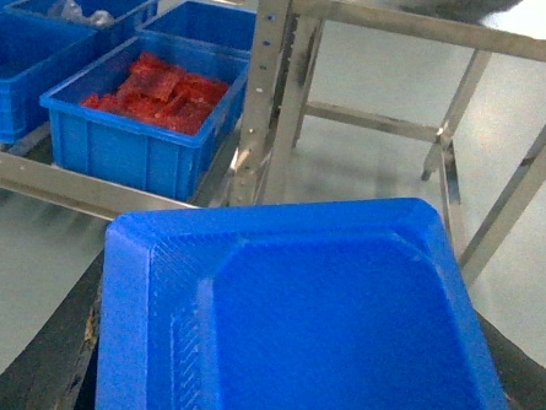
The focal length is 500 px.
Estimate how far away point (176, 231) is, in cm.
6.9
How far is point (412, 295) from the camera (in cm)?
6.4
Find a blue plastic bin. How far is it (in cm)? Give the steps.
Pixel: (324, 311)
Endpoints: (102, 310), (472, 310)
Size in pixels = 472 - 102 = 370 px
True size ~ 4.9 cm
Distance = focal length * true size / size in pixels = 500 * 4.9 / 370 = 6.6 cm
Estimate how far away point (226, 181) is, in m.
1.086
